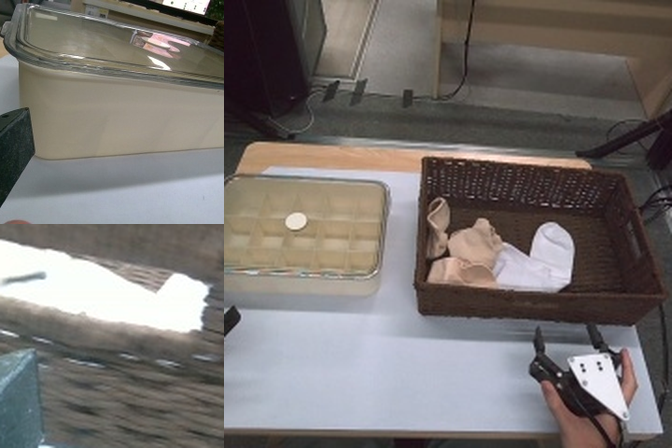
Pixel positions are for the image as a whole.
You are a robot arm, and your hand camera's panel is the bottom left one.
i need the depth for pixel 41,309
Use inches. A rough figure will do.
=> 5 inches.
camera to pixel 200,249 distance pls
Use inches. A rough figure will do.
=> Depth: 4 inches.
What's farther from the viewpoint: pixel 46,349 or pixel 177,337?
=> Pixel 46,349 is the more distant one.
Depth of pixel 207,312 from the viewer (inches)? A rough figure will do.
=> Estimated at 5 inches.
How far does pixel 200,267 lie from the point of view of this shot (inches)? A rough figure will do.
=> The camera is 4 inches from pixel 200,267.
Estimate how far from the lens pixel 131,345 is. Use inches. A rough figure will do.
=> 5 inches.
